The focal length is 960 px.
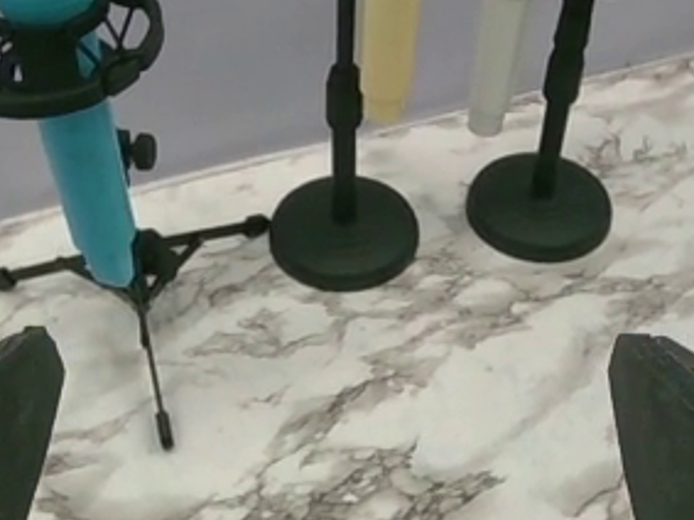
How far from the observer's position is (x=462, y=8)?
76.1 cm

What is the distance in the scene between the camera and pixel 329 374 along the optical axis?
2.064 feet

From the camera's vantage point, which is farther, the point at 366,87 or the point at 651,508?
the point at 366,87

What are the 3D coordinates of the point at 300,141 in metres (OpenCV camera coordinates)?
(-0.038, -0.098, 0.792)

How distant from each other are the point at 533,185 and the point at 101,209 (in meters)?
0.359

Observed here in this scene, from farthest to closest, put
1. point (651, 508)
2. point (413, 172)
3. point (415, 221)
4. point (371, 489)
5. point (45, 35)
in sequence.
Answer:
1. point (413, 172)
2. point (415, 221)
3. point (371, 489)
4. point (45, 35)
5. point (651, 508)

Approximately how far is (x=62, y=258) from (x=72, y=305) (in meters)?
0.036

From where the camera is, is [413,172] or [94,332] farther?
[413,172]

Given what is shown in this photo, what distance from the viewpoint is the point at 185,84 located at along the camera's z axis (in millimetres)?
713

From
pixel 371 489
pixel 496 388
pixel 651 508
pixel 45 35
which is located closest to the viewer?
pixel 651 508

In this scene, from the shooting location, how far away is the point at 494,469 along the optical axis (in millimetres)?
578

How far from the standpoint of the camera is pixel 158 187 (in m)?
0.754

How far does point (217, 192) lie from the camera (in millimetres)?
750

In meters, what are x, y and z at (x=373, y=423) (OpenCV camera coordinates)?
(0.017, 0.101, 0.601)

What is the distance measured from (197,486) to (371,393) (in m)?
0.123

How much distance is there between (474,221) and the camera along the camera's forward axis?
2.346ft

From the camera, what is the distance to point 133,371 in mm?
630

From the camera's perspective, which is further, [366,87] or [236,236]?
[236,236]

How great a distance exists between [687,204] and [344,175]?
0.912 ft

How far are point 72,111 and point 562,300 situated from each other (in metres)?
0.395

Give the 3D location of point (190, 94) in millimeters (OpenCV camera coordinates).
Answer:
(-117, -124, 721)

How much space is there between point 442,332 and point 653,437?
20.68 inches

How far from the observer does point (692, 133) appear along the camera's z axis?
80.0cm
